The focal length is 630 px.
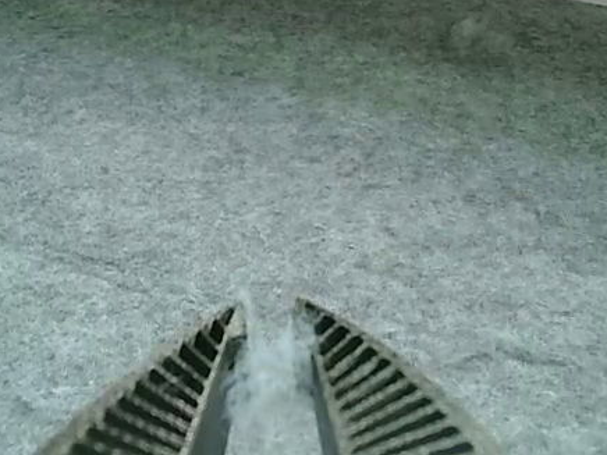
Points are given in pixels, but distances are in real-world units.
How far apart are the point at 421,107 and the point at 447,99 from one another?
0.056ft

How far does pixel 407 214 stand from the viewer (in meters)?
0.273

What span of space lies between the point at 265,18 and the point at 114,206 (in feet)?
0.556

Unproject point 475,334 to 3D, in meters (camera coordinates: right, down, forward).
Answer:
(0.063, 0.040, 0.235)

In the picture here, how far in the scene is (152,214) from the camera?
10.34 inches

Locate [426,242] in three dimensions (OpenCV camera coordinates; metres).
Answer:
(0.051, 0.006, 0.263)

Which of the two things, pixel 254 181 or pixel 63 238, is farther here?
pixel 254 181

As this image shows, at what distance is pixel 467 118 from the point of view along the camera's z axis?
0.322 m

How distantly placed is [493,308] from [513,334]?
1.3cm

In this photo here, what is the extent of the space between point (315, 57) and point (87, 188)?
15.0cm

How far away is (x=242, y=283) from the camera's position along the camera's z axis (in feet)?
0.795

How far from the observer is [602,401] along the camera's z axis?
0.220 m

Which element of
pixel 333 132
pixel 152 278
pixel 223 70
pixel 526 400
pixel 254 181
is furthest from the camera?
pixel 223 70

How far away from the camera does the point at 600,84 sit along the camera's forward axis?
35.2 centimetres

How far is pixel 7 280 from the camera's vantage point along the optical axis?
0.772 ft

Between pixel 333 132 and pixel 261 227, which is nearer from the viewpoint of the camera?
pixel 261 227

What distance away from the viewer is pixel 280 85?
330mm

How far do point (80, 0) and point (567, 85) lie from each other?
28.6 centimetres

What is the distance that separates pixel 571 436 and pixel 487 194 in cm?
11.3

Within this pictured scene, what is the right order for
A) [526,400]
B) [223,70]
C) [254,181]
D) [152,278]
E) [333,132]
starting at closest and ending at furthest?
[526,400] → [152,278] → [254,181] → [333,132] → [223,70]

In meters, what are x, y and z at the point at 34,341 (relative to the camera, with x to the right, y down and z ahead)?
(-0.095, 0.040, 0.219)

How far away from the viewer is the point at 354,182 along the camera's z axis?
0.285 meters

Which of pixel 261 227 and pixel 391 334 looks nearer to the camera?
pixel 391 334
